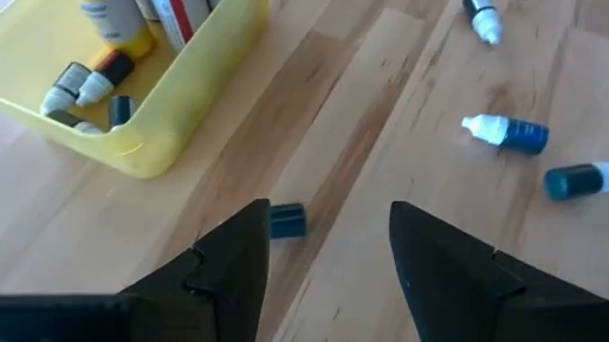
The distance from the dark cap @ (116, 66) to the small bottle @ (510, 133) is 27.2 cm.
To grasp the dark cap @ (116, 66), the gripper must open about 2.2 cm.
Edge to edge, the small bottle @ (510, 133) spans 1.8 cm.
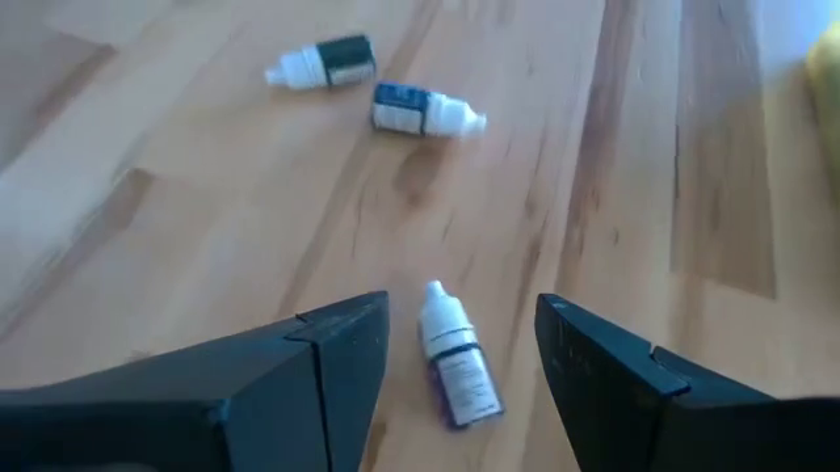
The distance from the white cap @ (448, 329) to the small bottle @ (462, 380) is 1.6 cm.
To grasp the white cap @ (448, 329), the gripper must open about 1.5 cm.
